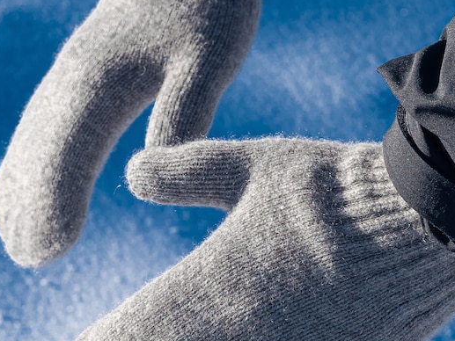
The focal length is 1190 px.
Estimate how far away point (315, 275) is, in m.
0.677
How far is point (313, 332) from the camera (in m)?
0.680
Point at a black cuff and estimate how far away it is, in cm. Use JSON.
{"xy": [447, 197], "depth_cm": 62.8}
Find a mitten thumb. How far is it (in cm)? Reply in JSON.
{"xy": [191, 173], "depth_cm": 68.4}
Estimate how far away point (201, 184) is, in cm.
68.8
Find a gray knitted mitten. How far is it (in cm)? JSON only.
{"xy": [259, 307], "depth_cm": 67.5}
